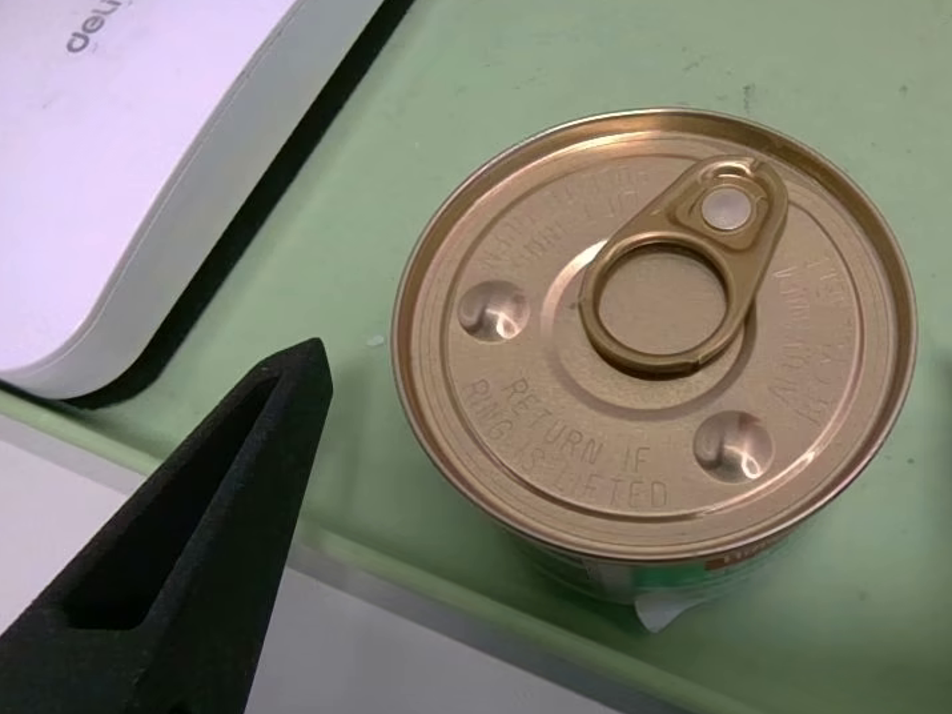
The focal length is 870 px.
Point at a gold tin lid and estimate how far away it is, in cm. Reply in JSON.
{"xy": [655, 333], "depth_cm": 10.6}
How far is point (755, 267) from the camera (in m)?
0.105
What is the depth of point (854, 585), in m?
0.129
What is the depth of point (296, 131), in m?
0.179
